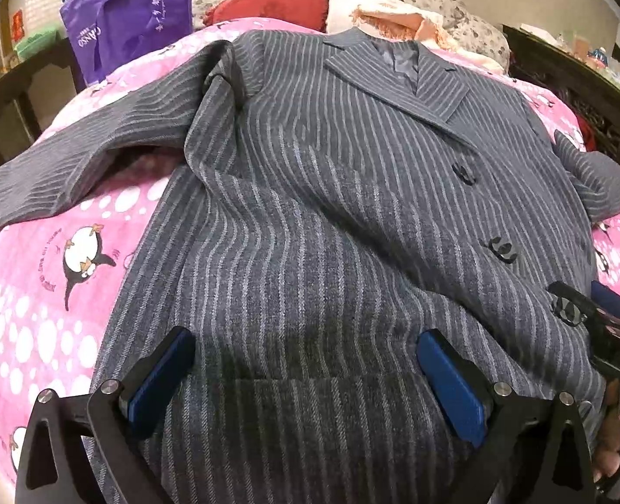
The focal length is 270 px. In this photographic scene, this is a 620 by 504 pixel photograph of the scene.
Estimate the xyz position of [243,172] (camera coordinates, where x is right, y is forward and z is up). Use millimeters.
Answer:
(-37, 142, 44)

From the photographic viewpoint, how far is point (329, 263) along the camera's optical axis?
0.368 feet

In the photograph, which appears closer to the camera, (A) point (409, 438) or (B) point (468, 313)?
(A) point (409, 438)

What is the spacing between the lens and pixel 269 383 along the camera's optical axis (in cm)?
9.1

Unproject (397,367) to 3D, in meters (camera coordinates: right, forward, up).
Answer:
(0.035, 0.096, -0.046)

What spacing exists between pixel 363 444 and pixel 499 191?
19.4 cm

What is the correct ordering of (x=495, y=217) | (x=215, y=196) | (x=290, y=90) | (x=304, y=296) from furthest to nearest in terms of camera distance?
1. (x=290, y=90)
2. (x=495, y=217)
3. (x=215, y=196)
4. (x=304, y=296)

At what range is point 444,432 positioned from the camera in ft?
0.24

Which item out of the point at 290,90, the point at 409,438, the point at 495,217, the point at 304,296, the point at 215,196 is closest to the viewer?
the point at 409,438

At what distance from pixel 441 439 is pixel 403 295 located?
2.63 inches

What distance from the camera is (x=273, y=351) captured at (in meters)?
0.10

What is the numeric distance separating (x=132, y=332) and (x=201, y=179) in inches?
3.29

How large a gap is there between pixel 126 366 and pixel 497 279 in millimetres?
167

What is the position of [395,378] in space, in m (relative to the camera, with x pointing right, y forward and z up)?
(0.033, 0.091, -0.048)

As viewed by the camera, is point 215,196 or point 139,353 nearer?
point 139,353

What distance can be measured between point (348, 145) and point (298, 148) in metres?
0.06

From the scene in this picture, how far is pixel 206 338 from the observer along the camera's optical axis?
102mm

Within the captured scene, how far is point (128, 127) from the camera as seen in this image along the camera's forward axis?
0.13m

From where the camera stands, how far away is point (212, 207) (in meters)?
0.14

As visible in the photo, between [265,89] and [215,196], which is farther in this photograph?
[265,89]

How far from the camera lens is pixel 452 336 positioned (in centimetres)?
10.5

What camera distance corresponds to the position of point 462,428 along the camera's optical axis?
61 mm

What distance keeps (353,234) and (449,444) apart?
0.329ft
